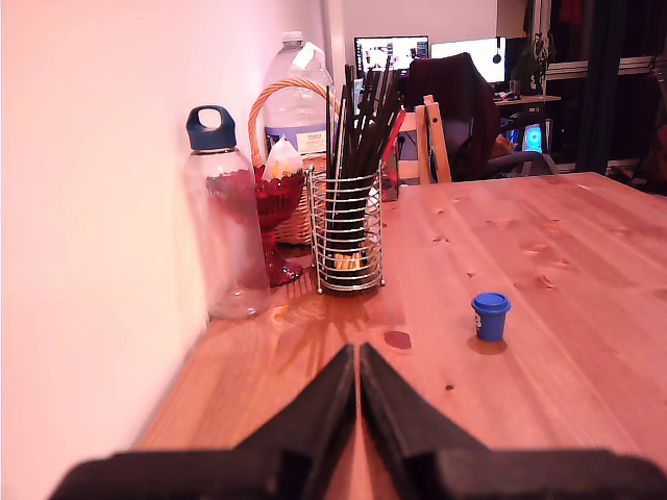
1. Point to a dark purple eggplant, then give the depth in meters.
Dark purple eggplant not visible
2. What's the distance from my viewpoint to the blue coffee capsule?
About 0.489 m
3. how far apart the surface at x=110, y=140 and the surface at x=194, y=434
About 0.258 m
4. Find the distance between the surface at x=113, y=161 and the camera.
About 0.410 m
